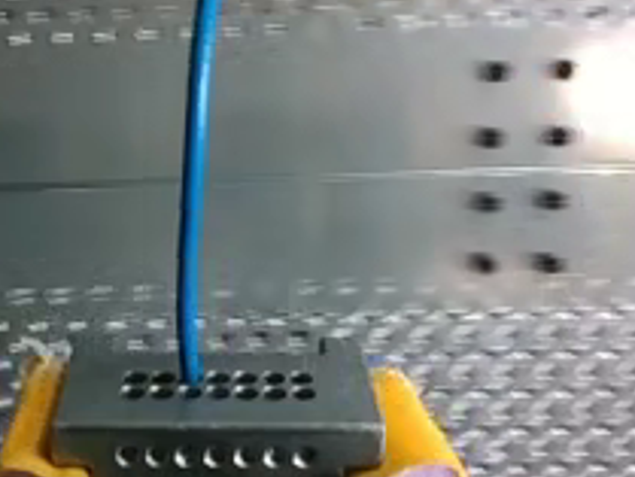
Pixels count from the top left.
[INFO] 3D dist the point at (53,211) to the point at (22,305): 51 mm
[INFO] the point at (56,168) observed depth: 430 mm
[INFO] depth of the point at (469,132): 440 mm
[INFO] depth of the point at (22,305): 442 mm
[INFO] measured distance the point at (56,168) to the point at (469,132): 196 mm
